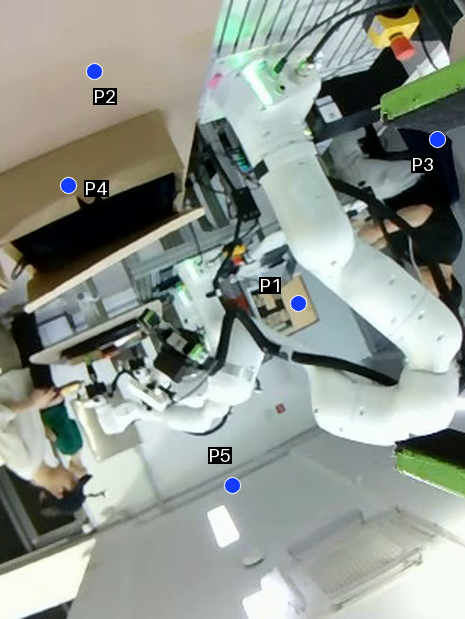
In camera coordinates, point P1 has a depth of 12 ft.
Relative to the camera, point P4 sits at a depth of 2 ft.
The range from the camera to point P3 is 10 ft.
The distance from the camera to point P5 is 18 ft.
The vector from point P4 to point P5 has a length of 17 ft.
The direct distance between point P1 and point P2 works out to 10 ft.
